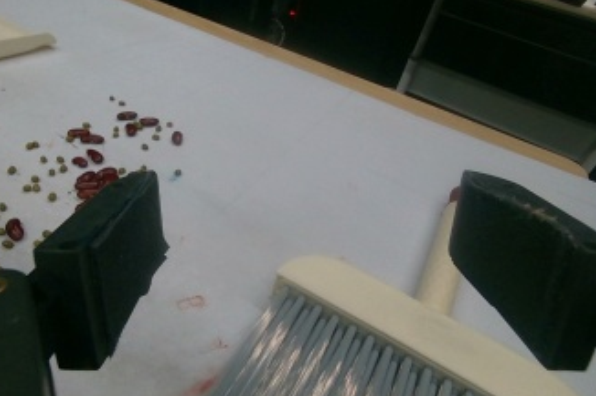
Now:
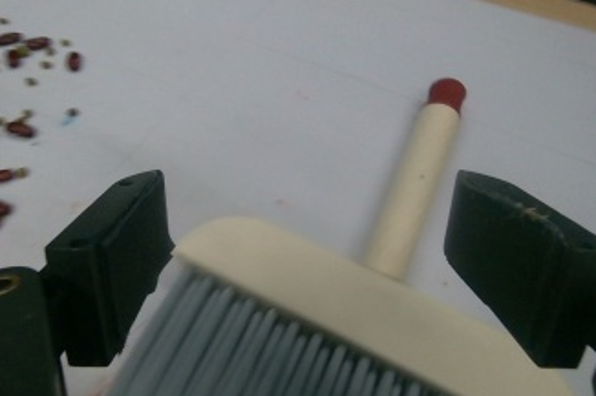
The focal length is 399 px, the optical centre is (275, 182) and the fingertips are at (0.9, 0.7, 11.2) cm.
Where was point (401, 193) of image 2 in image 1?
[436, 263]
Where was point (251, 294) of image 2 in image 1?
[336, 312]
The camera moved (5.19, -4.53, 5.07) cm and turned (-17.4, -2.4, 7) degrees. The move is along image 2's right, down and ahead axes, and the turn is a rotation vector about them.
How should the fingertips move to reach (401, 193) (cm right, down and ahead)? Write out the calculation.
Match in image 1: (436, 263)
Lens distortion: small
Without the rotation = (436, 263) rotated by (17.4, 2.4, -7) degrees = (456, 120)
Shift in y = 120 − 193 = -73 px
Pixels from centre = 120 − 182 = -62 px
Depth = (focal length × move down − pixels from centre × move ahead) / shift = (399 × (-4.53) − (-62) × 5.07) / (-73) = (-1807.47 − (-314.34)) / (-73) = -1493.13 / (-73) = 20.5 cm
Right of the camera = (x − centre x) × depth / focal length = (401 − 275) × 20.5 / 399 = 6.5 cm
Down from the camera = (y − centre y) × depth / focal length = (193 − 182) × 20.5 / 399 = 0.6 cm
From the fingertips = (right, down, depth) − fingertips = (6.5, 0.6, 20.5) − (0.9, 0.7, 11.2) = (5.6, -0.1, 9.3) cm
Is that point where the fingertips would close? no
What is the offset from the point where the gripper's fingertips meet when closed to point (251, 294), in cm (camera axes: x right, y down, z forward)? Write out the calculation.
Match in image 1: (336, 312)
Lens distortion: small
Without the rotation = (336, 312) rotated by (17.4, 2.4, -7) degrees = (358, 178)
Shift in y = 178 − 294 = -116 px
Pixels from centre = 178 − 182 = -4 px
Depth = (focal length × move down − pixels from centre × move ahead) / shift = (399 × (-4.53) − (-4) × 5.07) / (-116) = (-1807.47 − (-20.28)) / (-116) = -1787.19 / (-116) = 15.4 cm
Right of the camera = (x − centre x) × depth / focal length = (251 − 275) × 15.4 / 399 = -0.9 cm
Down from the camera = (y − centre y) × depth / focal length = (294 − 182) × 15.4 / 399 = 4.3 cm
From the fingertips = (right, down, depth) − fingertips = (-0.9, 4.3, 15.4) − (0.9, 0.7, 11.2) = (-1.8, 3.6, 4.2) cm
Is that point where the fingertips would close? no
